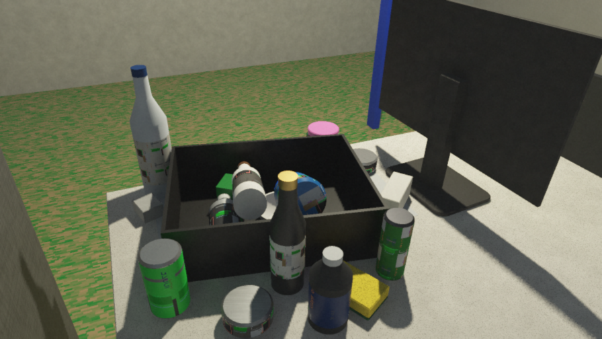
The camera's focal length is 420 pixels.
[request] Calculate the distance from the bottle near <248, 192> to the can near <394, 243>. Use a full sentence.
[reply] In the real scene, the bottle near <248, 192> and the can near <394, 243> are separated by 27.0 cm, point to point.
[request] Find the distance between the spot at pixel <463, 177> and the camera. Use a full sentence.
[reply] The spot at pixel <463, 177> has a depth from the camera of 105.8 cm.
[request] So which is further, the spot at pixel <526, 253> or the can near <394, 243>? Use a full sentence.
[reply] Looking at the spot at pixel <526, 253> and the can near <394, 243>, the one further back is the spot at pixel <526, 253>.
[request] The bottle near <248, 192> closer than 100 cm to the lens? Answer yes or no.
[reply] Yes
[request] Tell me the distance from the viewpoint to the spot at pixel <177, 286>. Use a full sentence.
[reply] The spot at pixel <177, 286> has a depth from the camera of 66.3 cm.
